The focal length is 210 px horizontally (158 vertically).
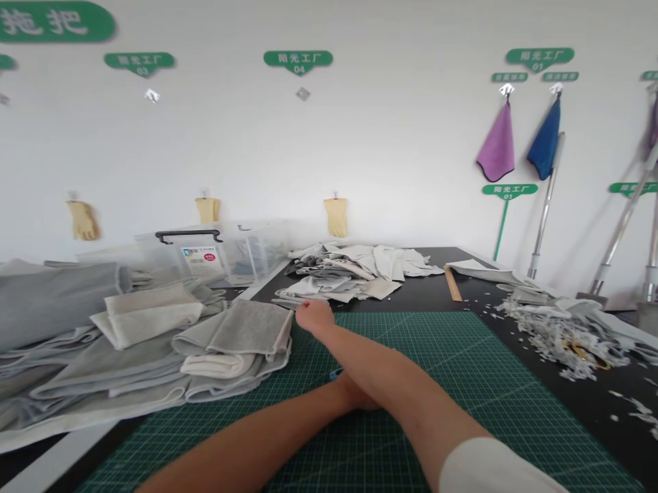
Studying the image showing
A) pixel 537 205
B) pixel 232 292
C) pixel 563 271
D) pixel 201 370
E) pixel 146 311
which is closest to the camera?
pixel 201 370

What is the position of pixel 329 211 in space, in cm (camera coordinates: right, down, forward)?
(0.9, -28.2, 128.1)

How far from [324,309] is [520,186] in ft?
4.778

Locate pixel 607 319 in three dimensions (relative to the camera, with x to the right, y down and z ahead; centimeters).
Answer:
(66.6, 23.4, 40.3)

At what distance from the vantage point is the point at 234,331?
0.468 meters

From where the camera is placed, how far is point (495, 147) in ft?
3.229

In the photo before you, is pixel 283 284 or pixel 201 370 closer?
pixel 201 370

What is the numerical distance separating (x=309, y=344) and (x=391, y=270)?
18.60 inches

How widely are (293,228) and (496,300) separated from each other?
108.0 centimetres

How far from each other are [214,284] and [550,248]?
1.932 metres

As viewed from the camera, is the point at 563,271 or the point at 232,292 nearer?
the point at 232,292

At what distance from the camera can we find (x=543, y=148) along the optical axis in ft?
3.067

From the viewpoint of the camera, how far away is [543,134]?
91.3cm

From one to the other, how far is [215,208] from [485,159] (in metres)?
1.602

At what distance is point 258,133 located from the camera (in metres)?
1.137

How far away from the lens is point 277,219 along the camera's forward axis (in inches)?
50.55

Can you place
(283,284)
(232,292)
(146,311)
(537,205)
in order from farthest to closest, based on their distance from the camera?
(537,205), (283,284), (232,292), (146,311)

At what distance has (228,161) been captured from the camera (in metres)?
1.232

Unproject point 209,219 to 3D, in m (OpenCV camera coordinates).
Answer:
(-0.725, -0.221, 1.442)

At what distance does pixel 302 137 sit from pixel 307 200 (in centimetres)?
41.2

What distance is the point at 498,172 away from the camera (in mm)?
1022

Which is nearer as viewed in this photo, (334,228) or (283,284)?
(283,284)

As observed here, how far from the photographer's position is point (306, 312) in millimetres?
450
